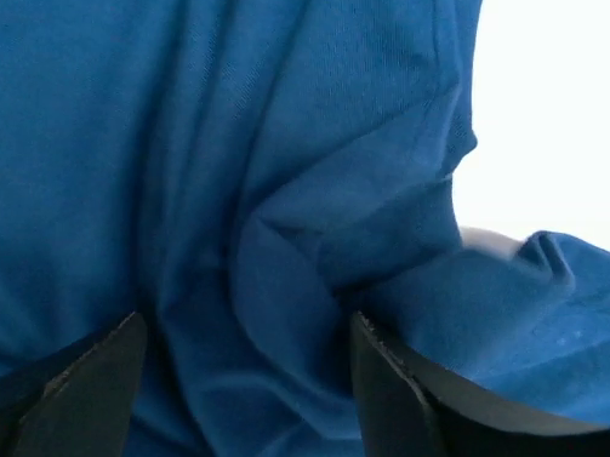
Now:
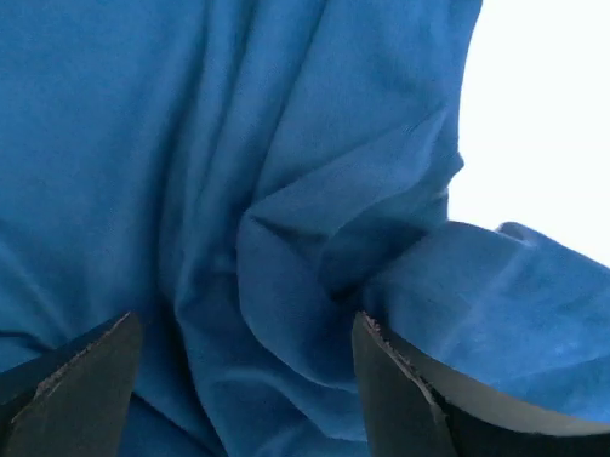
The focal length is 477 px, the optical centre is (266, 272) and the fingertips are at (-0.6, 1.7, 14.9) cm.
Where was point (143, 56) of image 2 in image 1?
[116, 27]
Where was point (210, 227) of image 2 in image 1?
[195, 219]
